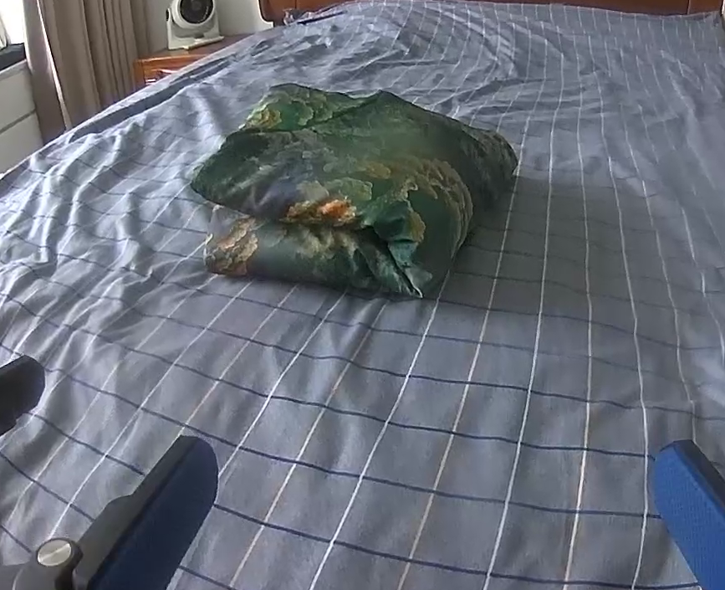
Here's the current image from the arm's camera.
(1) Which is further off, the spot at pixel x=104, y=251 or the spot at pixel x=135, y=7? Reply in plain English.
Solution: My answer is the spot at pixel x=135, y=7.
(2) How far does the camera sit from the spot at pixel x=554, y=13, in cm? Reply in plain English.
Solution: Close to 147 cm.
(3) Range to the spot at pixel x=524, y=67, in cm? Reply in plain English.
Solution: 128 cm.
